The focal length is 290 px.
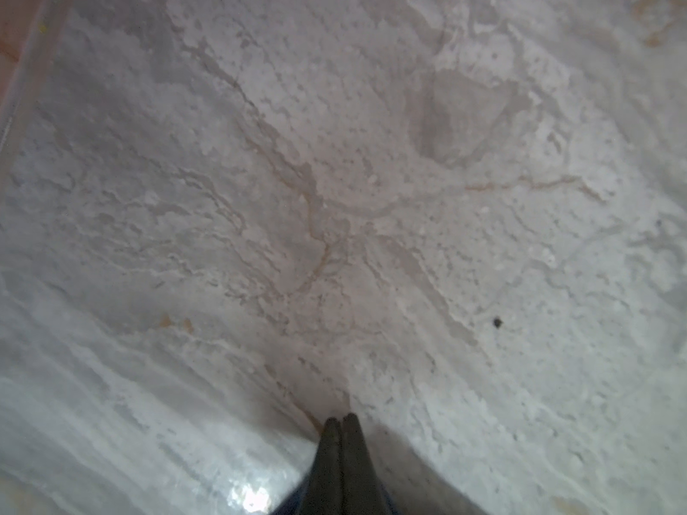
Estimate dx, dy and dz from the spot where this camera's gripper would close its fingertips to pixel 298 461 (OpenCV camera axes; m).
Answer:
(-0.015, 0.012, 0.002)

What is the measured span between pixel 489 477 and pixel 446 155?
10.3cm

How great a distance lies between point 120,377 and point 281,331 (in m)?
0.056

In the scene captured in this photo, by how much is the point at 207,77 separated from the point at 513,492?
165mm

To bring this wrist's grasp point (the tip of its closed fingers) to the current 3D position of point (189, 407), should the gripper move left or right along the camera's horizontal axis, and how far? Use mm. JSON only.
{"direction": "left", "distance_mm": 51}

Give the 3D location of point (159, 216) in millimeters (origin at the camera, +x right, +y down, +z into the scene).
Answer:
(-60, -12, 94)

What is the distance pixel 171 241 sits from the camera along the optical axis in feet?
0.310

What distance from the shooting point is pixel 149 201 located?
9.4 cm

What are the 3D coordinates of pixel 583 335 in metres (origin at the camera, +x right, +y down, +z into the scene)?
(0.080, 0.025, 0.097)

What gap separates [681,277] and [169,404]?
175mm

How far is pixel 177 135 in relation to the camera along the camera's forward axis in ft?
0.308

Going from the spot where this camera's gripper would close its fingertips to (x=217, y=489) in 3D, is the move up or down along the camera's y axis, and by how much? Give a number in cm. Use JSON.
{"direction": "down", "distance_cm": 2.1}

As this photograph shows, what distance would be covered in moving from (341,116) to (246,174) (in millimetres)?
36

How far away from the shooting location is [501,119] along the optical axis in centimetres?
9.5

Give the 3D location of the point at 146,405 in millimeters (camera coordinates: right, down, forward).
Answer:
(-66, 46, 95)

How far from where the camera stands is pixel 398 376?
96mm

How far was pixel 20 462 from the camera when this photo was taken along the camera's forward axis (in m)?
0.095

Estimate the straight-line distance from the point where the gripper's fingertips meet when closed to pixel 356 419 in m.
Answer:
0.008

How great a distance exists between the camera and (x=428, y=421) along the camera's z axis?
0.097 m

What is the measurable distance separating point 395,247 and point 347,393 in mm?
48

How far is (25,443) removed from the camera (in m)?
0.095

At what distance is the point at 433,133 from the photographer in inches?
3.73
